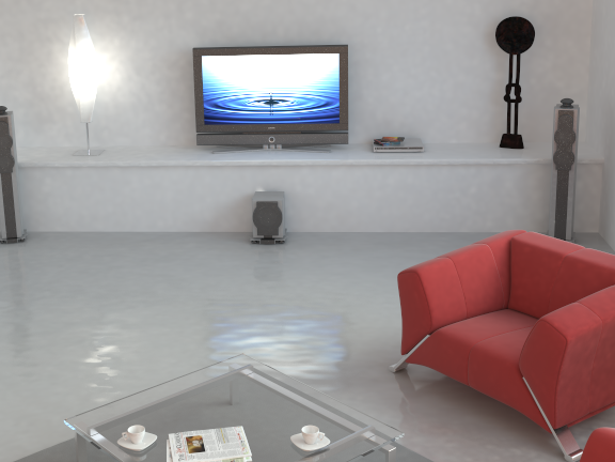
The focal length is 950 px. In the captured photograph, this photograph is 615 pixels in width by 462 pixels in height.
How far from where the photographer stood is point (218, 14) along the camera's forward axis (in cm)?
831

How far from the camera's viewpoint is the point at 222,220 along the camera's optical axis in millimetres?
8263

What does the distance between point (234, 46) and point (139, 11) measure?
36.0 inches

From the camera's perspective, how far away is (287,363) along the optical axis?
5761mm

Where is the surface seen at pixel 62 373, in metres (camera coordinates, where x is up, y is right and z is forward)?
(-0.85, -1.46, 5.63)

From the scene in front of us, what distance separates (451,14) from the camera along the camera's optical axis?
8.25m

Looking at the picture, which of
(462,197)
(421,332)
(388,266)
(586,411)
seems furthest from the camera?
(462,197)

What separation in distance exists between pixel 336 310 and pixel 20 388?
219 cm

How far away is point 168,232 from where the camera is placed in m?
8.28

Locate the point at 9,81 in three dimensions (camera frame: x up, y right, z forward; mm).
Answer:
(1380, -2771, 8567)

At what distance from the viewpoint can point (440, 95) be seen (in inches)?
333

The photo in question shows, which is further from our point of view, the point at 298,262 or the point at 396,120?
the point at 396,120

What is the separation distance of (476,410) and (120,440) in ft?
6.48

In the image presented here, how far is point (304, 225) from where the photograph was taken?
27.0 feet

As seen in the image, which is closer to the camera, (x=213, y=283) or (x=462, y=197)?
(x=213, y=283)

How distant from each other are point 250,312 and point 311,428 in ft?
7.45

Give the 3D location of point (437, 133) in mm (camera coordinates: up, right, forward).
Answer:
(880, 1160, 8565)

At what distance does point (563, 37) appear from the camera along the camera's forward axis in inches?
326

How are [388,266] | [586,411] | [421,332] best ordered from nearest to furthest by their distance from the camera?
[586,411], [421,332], [388,266]

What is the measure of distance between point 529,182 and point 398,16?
181cm

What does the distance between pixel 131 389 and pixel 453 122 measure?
430cm

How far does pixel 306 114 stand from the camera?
8313 millimetres

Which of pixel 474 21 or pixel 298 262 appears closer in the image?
pixel 298 262
